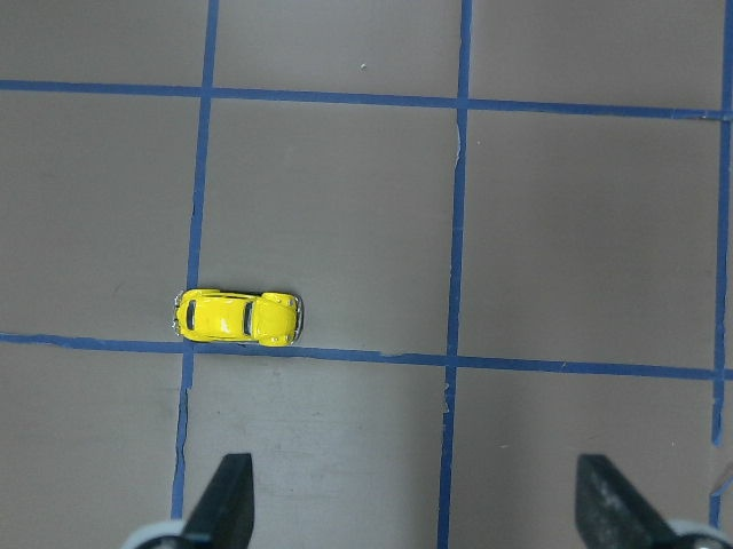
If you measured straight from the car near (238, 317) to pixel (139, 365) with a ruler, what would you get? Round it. 12 centimeters.
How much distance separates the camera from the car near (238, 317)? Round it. 45 centimeters.
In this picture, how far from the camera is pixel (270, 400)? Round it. 49 centimeters.
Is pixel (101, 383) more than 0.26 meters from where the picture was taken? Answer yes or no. Yes.
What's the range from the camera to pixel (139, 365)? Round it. 49 centimeters.
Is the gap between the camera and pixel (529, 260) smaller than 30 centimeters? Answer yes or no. No.
